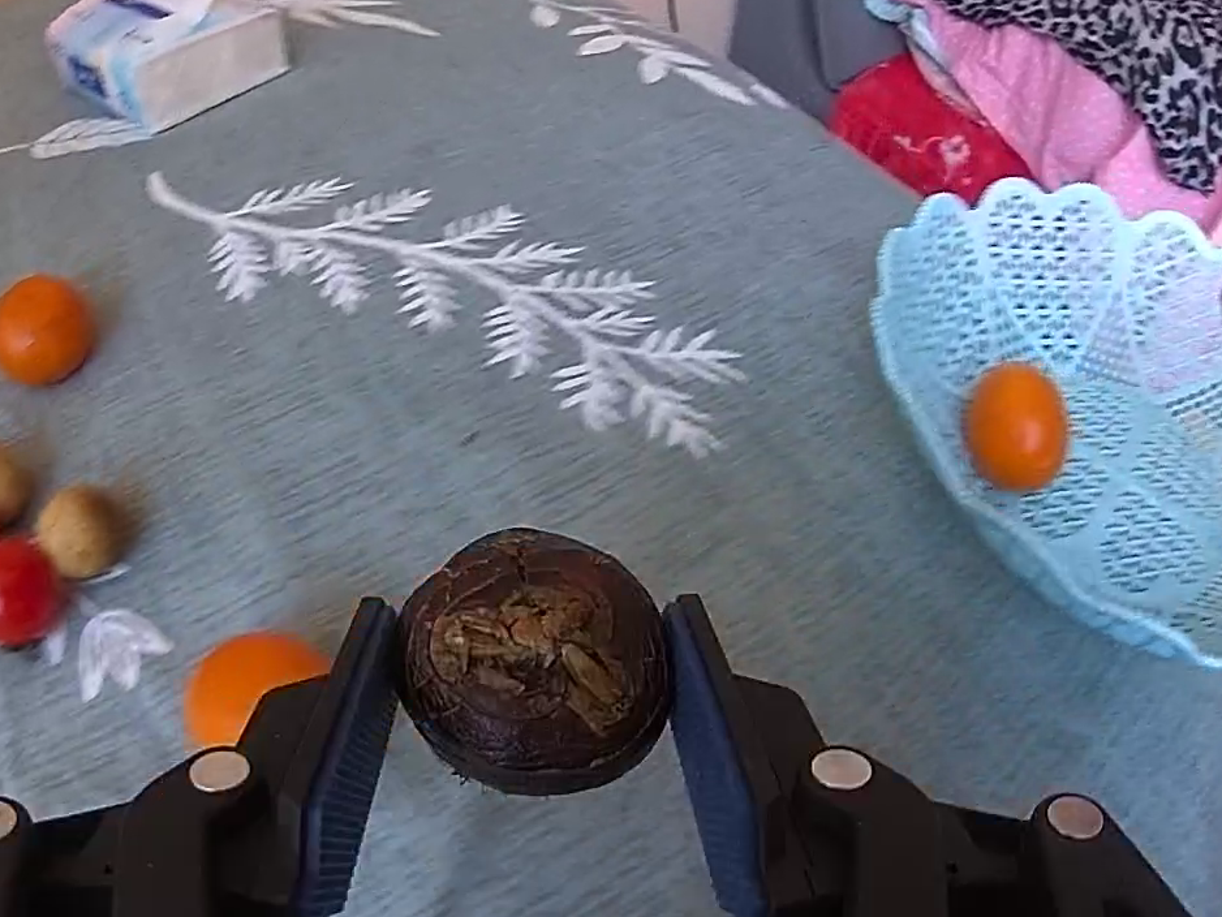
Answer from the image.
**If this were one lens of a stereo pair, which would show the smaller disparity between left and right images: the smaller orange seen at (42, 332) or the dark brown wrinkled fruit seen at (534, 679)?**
The smaller orange.

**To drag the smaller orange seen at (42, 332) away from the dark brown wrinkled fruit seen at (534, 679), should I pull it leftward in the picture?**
Yes.

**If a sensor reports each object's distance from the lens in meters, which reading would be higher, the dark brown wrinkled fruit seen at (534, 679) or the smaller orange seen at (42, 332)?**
The smaller orange.

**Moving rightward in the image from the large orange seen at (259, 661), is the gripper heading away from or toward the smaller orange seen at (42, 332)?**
Away from.

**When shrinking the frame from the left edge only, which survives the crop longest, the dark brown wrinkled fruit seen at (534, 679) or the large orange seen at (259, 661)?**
The dark brown wrinkled fruit.

